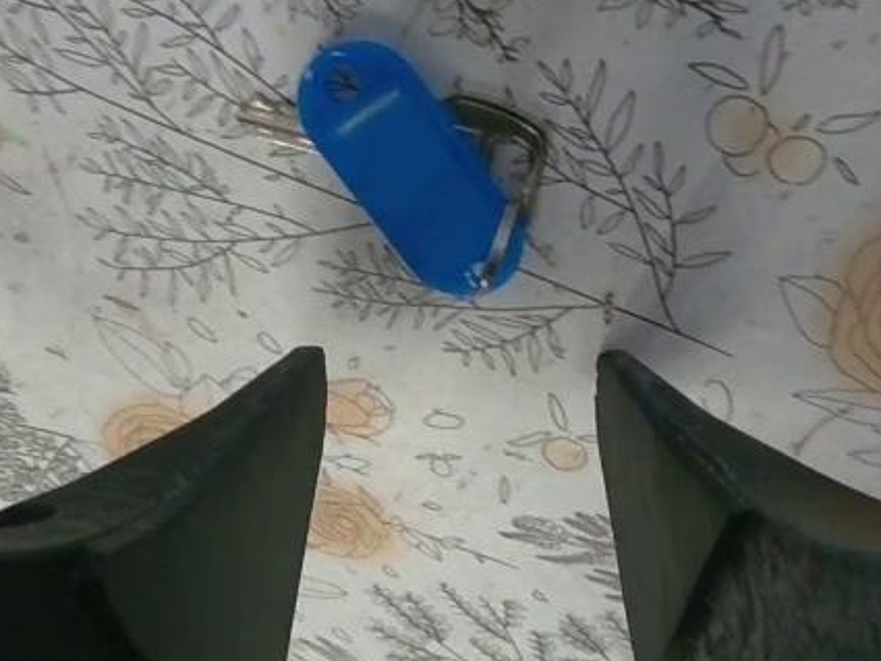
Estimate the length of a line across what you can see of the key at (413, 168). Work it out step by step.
Physical size ≈ 4.2 cm
Edges: (297, 110), (527, 226)
Size in the image = √((527 − 297)² + (226 − 110)²) = 258 px
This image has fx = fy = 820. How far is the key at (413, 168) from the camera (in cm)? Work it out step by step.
Distance = focal length × physical size ÷ size in the image = 820 × 4.2 ÷ 258 = 13.3 cm
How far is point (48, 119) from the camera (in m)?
0.151
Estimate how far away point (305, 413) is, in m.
0.129
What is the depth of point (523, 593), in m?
0.193
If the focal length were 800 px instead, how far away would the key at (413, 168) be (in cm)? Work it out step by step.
Distance = focal length × physical size ÷ size in the image = 800 × 4.2 ÷ 258 = 13.0 cm
